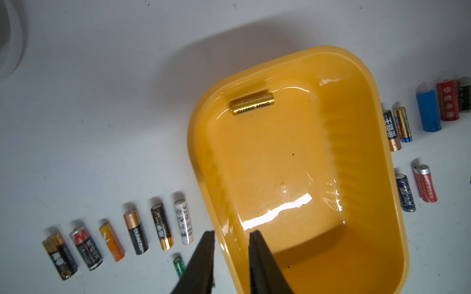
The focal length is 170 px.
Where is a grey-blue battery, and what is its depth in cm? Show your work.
Pixel: (408, 204)
Edges: (399, 174), (410, 212)
Span in the image = √((410 - 399)² + (212 - 174)²) = 40 px
True span ≈ 5.1 cm
Depth = focal length · true span / span in the image = 170 · 5.1 / 40 = 21.7 cm
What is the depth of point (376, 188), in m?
0.17
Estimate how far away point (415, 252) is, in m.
0.24
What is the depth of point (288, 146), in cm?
20.1
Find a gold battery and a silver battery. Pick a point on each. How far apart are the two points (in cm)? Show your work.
Gold battery: pixel (246, 105), depth ≈ 17.9 cm
Silver battery: pixel (182, 211), depth ≈ 18.9 cm
Gap across the image ≈ 13.3 cm
Depth gap = 18.9 - 17.9 = 1.0 cm
Total distance = √(gap across the image² + depth gap²) = √(13.3² + 1.0²) = 13.3 cm
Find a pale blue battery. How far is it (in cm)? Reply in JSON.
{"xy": [425, 97], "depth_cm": 20.4}
